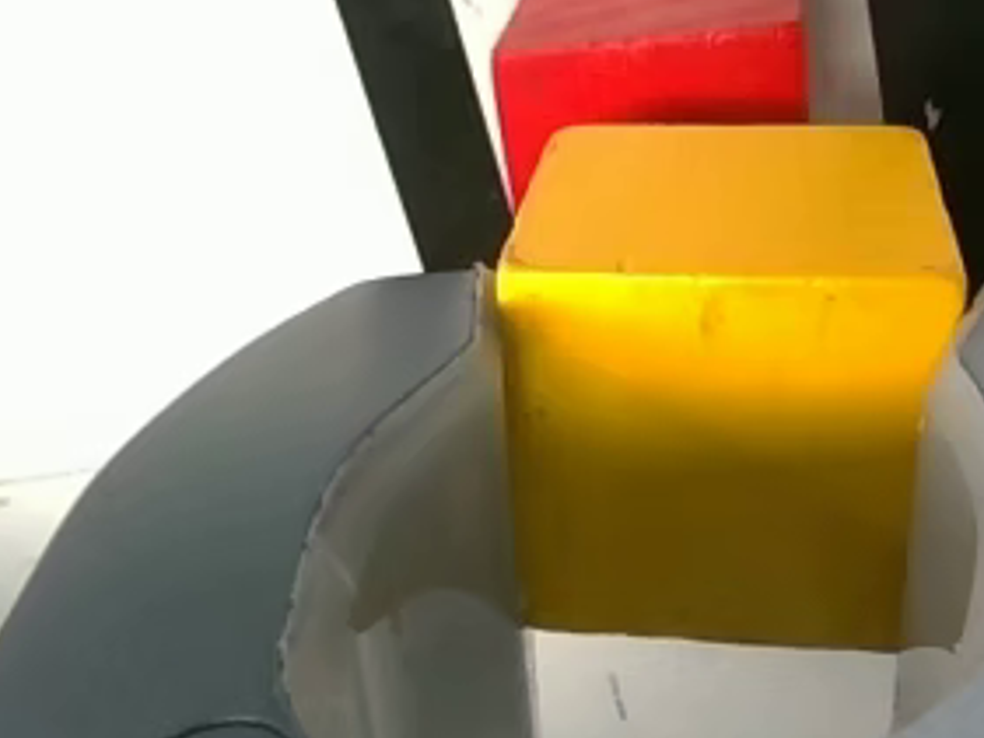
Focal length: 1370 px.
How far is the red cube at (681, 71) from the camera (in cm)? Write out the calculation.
Actual size ≈ 3.9 cm
Edge pixels: (495, 93), (805, 57)
Size in pixels = sqrt((805 - 495)^2 + (93 - 57)^2) = 312 px
Depth = focal length * actual size / size in pixels = 1370 * 3.9 / 312 = 17.1 cm
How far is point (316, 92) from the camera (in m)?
0.223
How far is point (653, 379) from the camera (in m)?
0.116
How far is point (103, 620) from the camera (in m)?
0.084
